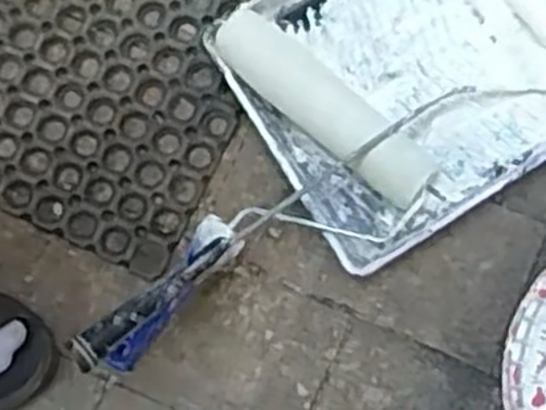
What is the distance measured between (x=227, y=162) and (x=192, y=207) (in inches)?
2.17

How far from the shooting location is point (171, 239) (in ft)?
2.814

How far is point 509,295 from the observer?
818 millimetres

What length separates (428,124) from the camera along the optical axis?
2.750ft

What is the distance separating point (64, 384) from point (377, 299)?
0.306 meters

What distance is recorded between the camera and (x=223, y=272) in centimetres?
85.4

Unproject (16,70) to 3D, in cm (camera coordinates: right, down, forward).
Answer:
(-25.3, -13.3, 90.8)

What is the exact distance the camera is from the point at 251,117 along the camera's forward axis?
0.850 metres

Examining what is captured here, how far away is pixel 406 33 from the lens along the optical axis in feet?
2.806

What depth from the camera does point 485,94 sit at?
834 millimetres

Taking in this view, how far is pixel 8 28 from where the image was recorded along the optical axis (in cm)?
91.8

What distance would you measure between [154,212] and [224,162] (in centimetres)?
8.3

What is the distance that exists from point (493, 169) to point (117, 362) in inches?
15.24

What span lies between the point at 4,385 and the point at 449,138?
0.472 m

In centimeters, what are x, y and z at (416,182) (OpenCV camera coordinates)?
(13.1, -2.1, 80.3)

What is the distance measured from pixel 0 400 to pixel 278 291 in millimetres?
274

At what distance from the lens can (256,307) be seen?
2.766ft

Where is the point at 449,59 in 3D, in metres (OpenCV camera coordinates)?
(0.171, -0.141, 0.848)
